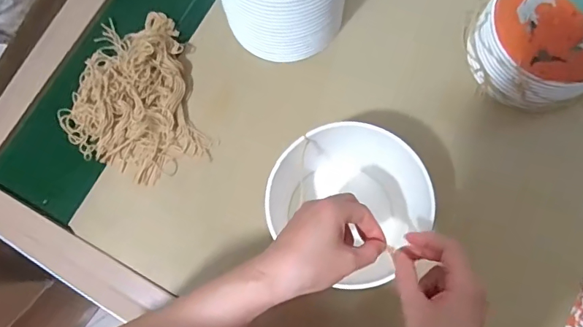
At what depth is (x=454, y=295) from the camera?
358 millimetres

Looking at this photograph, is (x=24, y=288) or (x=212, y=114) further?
(x=24, y=288)

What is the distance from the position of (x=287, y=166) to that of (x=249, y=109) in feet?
0.561

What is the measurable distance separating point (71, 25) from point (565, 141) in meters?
0.693

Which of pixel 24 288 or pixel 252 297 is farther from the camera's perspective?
pixel 24 288

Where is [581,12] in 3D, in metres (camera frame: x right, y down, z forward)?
(0.274, -0.143, 0.423)

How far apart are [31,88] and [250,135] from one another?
315 millimetres

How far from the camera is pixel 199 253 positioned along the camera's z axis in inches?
21.96

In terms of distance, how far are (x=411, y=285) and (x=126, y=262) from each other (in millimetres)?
361

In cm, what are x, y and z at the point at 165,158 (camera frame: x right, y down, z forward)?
(-16.7, -0.7, 59.4)

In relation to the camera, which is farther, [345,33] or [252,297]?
[345,33]

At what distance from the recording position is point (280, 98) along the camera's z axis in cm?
61.0

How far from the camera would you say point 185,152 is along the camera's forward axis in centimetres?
59.5

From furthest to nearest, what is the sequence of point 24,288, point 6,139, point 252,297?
point 24,288
point 6,139
point 252,297

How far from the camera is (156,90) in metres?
0.592

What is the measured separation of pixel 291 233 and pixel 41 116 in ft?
1.458

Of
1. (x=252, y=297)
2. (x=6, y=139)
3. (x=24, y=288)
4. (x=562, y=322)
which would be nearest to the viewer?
(x=252, y=297)

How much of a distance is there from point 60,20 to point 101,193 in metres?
0.264

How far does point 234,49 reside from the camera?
0.608 meters

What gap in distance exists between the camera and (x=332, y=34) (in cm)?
62.2

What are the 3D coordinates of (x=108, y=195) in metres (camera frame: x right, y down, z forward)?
(-0.242, 0.042, 0.592)

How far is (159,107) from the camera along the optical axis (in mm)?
592

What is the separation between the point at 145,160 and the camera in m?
0.591
